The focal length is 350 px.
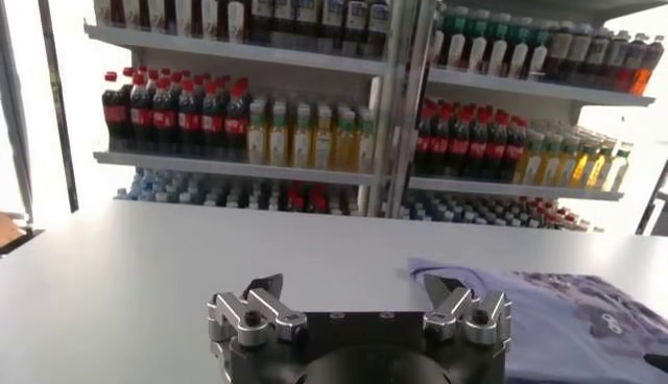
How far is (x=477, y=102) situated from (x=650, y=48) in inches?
22.35

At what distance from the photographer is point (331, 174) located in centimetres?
113.8

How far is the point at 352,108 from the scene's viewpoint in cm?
122.3

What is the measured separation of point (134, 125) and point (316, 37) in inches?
24.70

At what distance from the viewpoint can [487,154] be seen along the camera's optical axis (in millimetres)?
1212

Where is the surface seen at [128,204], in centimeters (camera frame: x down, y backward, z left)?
(1.1, -57.8, 34.7)

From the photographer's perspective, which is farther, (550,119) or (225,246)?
(550,119)

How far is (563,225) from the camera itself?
1310mm

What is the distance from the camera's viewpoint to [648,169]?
2063 millimetres

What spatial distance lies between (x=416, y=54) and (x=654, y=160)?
6.577ft

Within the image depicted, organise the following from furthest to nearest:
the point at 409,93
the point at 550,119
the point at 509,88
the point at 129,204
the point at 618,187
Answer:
the point at 550,119, the point at 618,187, the point at 509,88, the point at 409,93, the point at 129,204

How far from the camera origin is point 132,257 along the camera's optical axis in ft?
1.45

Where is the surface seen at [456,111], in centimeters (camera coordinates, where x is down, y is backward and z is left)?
(-31.5, -125.3, -44.8)

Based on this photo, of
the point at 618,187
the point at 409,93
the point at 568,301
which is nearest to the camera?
the point at 568,301

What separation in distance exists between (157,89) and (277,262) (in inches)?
33.50

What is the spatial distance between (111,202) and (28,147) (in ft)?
5.19

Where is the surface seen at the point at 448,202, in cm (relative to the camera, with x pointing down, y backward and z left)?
(2.1, -138.0, -45.8)

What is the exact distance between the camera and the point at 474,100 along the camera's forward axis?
148.3cm

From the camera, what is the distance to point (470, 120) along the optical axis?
117.4 centimetres

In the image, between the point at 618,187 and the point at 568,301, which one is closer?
the point at 568,301

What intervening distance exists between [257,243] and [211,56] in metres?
1.06

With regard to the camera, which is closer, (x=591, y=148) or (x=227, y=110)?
(x=227, y=110)

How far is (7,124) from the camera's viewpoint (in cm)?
160.3
